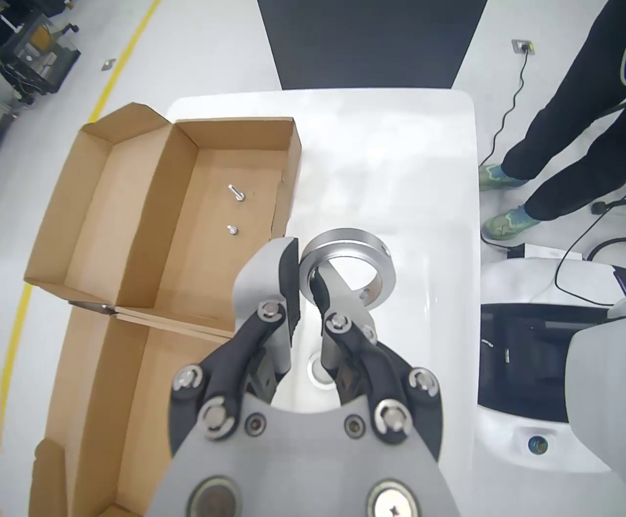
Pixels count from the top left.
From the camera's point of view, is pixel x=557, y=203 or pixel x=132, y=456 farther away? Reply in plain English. Between pixel x=557, y=203 and pixel x=132, y=456, the one that lies farther from the camera is pixel x=557, y=203.
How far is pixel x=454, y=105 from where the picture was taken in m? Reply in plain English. Pixel x=454, y=105 lies at roughly 0.377 metres from the camera.
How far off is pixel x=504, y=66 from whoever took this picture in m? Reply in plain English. The distance between the lens and pixel x=504, y=66 is 1.183 metres.
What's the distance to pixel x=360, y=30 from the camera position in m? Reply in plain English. The camera is separated from pixel x=360, y=30 by 0.784 metres.
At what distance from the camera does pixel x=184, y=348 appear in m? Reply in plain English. The camera sees pixel x=184, y=348 at a depth of 0.360 metres.
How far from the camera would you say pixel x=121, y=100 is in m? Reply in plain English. Looking through the camera, pixel x=121, y=100 is about 1.616 metres away.
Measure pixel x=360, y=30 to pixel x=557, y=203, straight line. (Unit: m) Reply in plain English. The real-world distance between pixel x=360, y=30 and pixel x=557, y=203 is approximately 0.922 metres.
